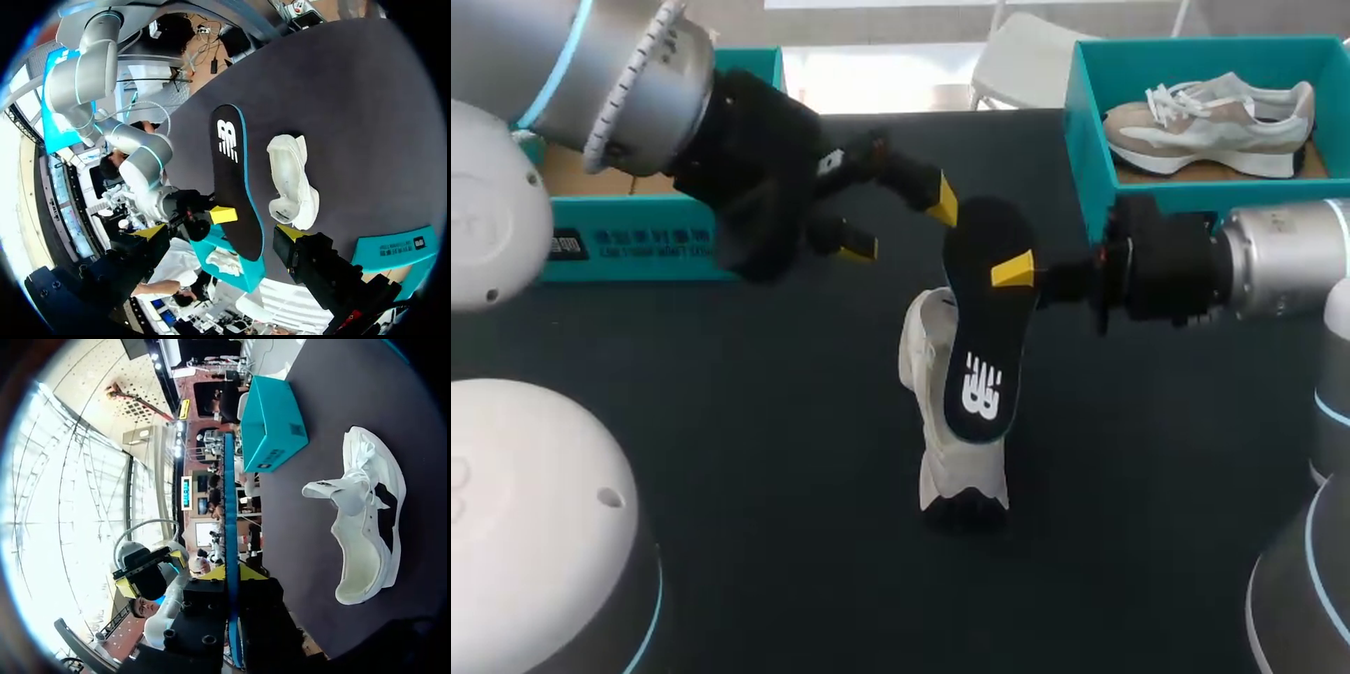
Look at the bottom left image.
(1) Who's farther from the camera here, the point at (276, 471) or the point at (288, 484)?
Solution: The point at (276, 471)
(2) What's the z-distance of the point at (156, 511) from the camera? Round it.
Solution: 616cm
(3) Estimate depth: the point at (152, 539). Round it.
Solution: 610cm
